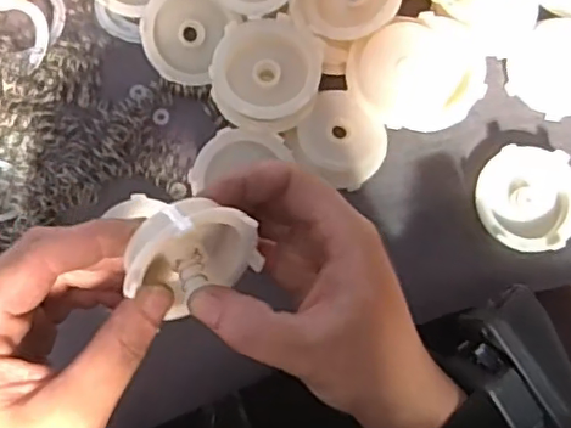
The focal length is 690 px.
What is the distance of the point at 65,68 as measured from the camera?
1.226 ft

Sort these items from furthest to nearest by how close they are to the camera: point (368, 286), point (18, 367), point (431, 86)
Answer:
point (431, 86), point (368, 286), point (18, 367)

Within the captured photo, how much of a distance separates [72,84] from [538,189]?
257mm

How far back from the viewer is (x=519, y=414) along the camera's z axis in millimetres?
272

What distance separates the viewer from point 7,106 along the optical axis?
1.185 ft

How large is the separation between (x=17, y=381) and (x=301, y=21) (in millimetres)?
220

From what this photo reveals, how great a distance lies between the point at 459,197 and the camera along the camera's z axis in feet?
1.23

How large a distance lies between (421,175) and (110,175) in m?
0.17

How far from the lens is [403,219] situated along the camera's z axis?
0.37m

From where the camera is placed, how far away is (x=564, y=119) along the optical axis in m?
0.39

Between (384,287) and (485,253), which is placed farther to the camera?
(485,253)

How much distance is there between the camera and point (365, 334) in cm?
25.8

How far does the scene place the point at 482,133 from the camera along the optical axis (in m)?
0.39

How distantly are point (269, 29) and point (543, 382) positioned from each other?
21.0 centimetres

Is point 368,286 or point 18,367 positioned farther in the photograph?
point 368,286

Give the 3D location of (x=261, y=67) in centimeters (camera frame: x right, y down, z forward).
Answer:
(-1.3, -7.6, 35.8)

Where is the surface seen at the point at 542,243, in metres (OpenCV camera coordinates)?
(0.131, 0.015, 0.359)

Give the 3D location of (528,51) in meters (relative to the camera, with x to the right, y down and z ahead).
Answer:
(0.133, -0.089, 0.385)

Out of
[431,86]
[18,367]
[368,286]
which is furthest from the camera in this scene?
[431,86]

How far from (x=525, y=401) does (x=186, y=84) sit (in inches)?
8.93

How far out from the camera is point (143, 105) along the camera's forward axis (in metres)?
0.38

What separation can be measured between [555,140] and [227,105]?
18.1 cm

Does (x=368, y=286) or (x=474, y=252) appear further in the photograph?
(x=474, y=252)
